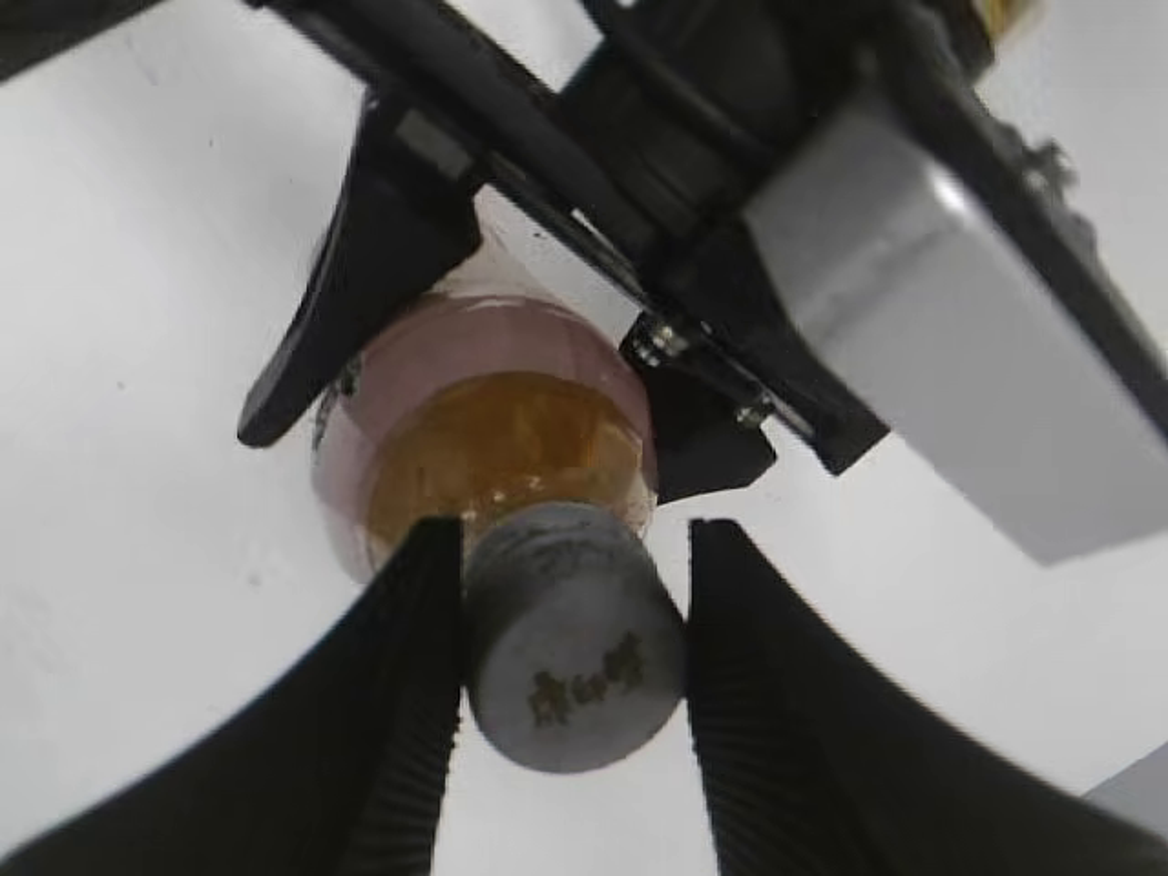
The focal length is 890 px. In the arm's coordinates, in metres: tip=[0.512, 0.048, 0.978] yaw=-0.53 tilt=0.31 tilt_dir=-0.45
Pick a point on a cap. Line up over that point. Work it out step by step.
Cap: at (575, 667)
Where the gripper would land: (579, 591)
Gap right in the image ≈ -0.005 m
Gap up in the image ≈ -0.004 m
Image right, in the arm's axes = (cos(yaw), sin(yaw)) = (cos(-0.53), sin(-0.53)) = (0.863, -0.506)
Image up, in the arm's axes = (-sin(yaw), cos(yaw)) = (0.506, 0.863)
Move = gap right · image right + gap up · image up = -0.005 · (0.863, -0.506) + (-0.004) · (0.506, 0.863) = (-0.006, -0.001) m
New position = tip + move = (0.512, 0.048) + (-0.006, -0.001) = (0.506, 0.047) m
Length of the move = √((-0.006)² + (-0.001)²) = 0.006 m
Already lined up (within 0.02 m)? 0.006 < 0.02, so yes
